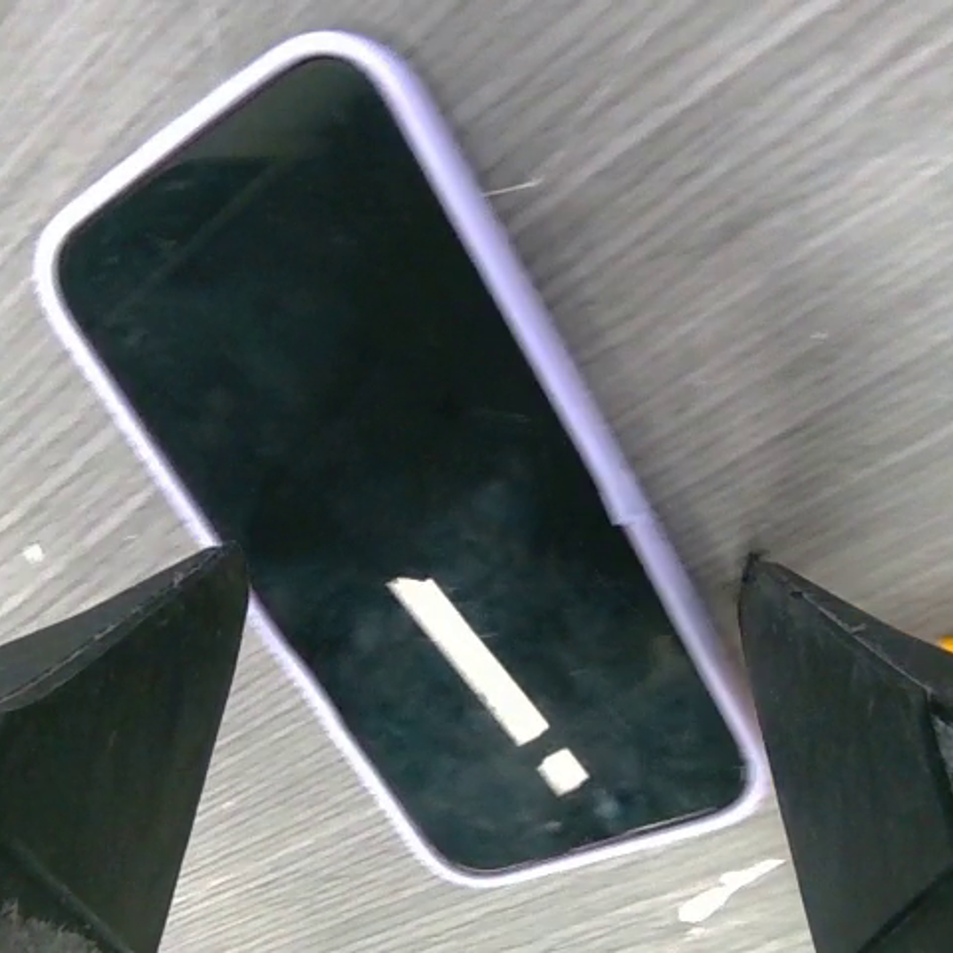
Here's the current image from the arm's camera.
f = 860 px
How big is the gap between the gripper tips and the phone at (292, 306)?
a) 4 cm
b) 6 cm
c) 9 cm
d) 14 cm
b
